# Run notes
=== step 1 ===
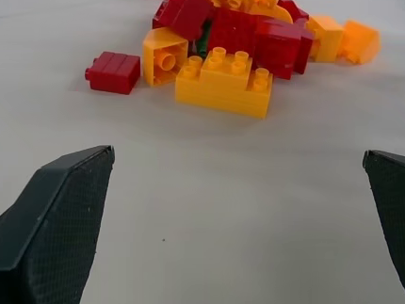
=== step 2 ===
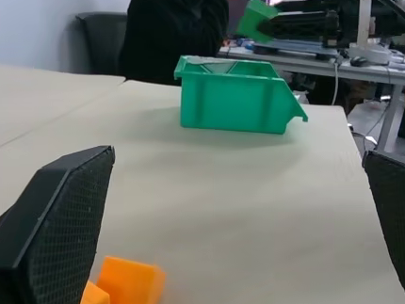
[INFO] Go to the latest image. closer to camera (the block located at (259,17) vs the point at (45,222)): the point at (45,222)
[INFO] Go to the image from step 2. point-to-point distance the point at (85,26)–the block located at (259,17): 774 mm
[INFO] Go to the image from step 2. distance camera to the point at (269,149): 474 mm
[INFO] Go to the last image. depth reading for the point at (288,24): 383 mm
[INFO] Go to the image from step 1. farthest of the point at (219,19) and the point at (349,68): the point at (349,68)
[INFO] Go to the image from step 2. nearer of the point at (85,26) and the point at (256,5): the point at (256,5)
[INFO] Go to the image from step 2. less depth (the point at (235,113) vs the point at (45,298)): the point at (45,298)
